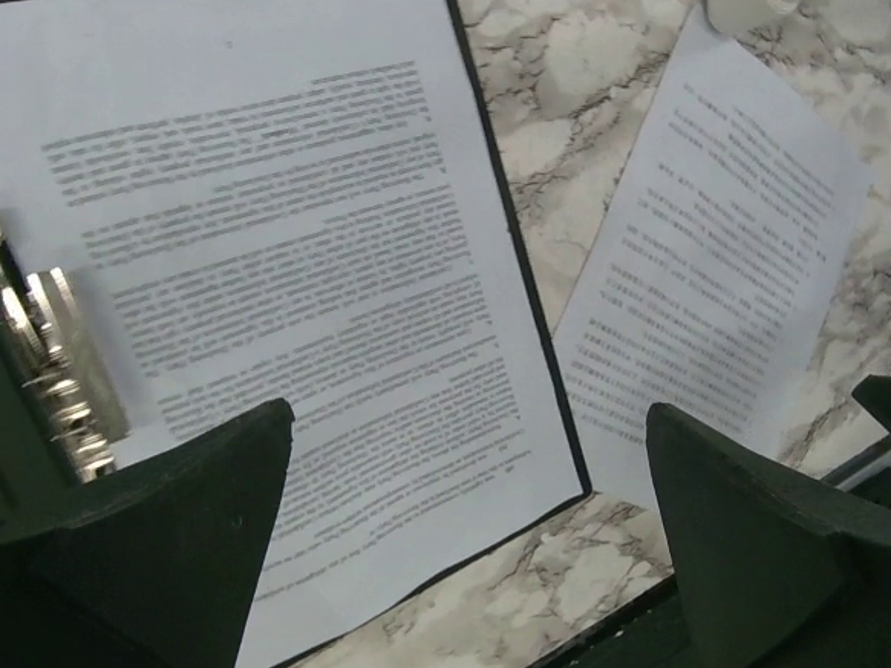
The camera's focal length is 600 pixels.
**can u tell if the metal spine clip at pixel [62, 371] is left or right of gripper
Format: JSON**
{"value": "left"}

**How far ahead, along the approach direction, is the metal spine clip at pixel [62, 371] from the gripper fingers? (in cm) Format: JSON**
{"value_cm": 6.1}

